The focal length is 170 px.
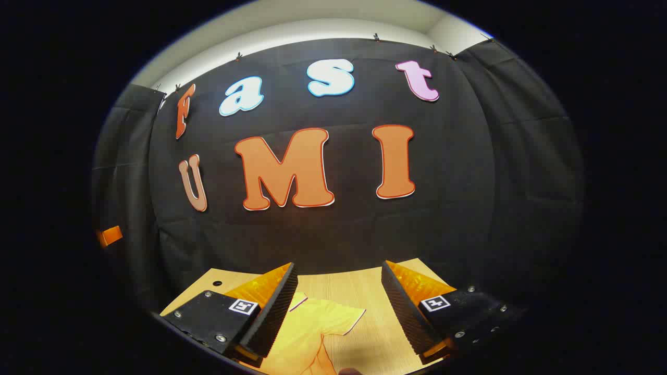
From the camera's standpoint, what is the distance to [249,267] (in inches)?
25.87

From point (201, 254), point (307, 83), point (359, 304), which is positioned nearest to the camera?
point (359, 304)

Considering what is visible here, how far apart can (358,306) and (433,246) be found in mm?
473

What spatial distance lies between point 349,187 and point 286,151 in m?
0.268

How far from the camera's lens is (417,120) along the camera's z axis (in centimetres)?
54.2

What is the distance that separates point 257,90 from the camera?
51.8 centimetres

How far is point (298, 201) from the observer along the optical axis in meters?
0.592

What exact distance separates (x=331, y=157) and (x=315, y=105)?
230 millimetres

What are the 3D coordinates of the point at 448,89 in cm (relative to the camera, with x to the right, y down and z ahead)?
(55.4, -56.4, 50.7)

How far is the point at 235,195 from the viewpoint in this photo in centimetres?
58.0

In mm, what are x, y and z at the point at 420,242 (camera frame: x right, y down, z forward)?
(388, 261, 651)

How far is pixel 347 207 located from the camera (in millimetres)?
602

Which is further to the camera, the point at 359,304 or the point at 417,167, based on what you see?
the point at 417,167

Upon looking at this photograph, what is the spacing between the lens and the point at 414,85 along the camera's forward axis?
509 mm

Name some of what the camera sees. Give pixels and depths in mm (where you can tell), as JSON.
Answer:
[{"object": "table", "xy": [359, 291], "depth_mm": 523}, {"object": "shirt", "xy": [312, 328]}]

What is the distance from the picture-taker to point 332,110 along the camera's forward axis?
0.538m

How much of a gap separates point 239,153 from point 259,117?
0.174 metres

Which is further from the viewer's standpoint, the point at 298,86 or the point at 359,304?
the point at 298,86
